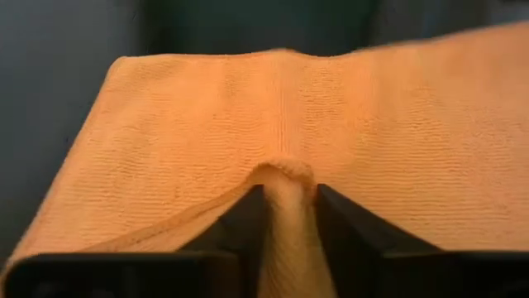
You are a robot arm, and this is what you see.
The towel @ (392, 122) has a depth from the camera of 13 centimeters.
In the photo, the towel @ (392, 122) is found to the right of the gripper.
